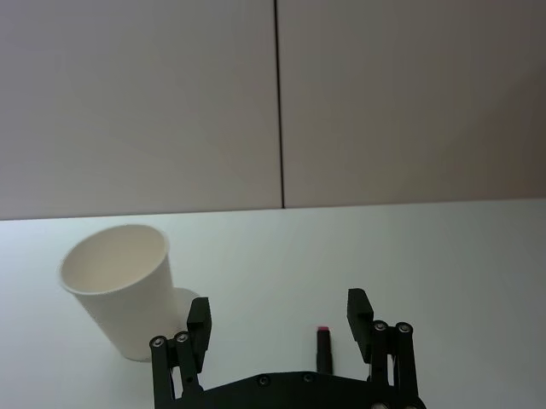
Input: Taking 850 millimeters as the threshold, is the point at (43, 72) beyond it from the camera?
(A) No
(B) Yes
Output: (A) No
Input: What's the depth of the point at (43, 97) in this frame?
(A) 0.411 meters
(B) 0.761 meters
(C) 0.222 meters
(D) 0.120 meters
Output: (A) 0.411 meters
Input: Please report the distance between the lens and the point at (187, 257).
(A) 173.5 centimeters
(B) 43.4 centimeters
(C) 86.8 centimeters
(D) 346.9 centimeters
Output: (B) 43.4 centimeters
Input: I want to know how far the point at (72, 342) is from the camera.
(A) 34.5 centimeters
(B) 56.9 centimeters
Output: (A) 34.5 centimeters
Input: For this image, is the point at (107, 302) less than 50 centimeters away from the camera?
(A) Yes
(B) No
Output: (A) Yes
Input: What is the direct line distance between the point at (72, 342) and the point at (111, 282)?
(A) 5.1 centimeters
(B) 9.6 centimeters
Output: (B) 9.6 centimeters
